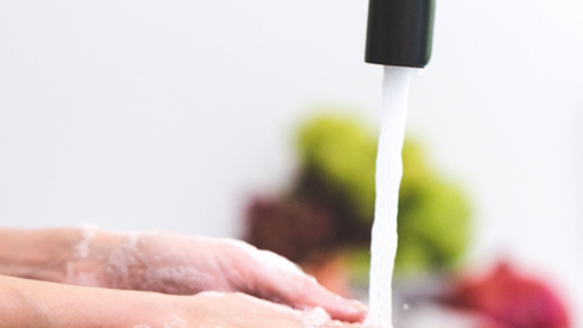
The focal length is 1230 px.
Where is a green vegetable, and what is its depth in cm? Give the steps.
Location: (356, 186)
Edge pixels: (301, 127), (465, 251)
Span in the image = sqrt((465 - 301)^2 + (251 - 127)^2) = 206 px
Real span ≈ 16.4 cm
Depth = focal length * real span / span in the image = 1230 * 16.4 / 206 = 97.9 cm
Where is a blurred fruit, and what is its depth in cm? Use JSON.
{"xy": [519, 310], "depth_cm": 91.4}
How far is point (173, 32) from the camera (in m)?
1.026
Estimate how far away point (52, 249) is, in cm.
66.7
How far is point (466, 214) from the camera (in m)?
1.018
